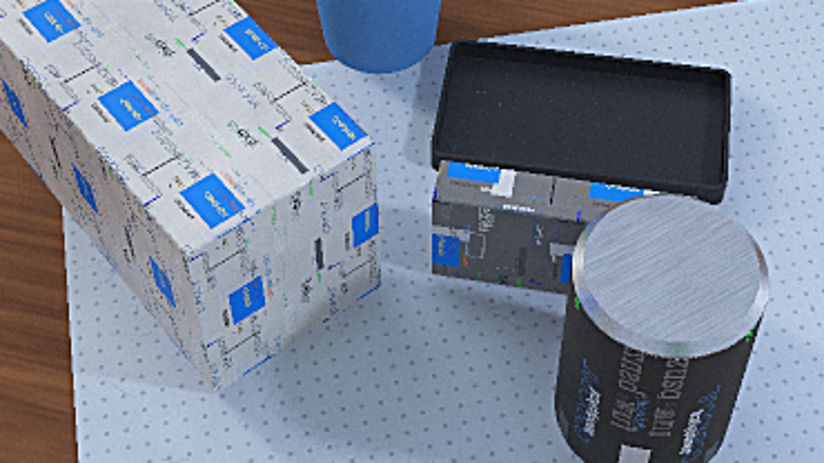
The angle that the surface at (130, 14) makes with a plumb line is 90°.
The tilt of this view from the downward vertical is 36°.
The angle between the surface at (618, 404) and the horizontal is 90°.
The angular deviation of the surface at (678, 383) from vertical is 0°.
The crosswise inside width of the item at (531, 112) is 7.2 cm.
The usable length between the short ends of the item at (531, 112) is 13.7 cm.
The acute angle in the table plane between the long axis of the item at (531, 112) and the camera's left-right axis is 9°.
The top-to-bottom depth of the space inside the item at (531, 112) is 1.0 cm.
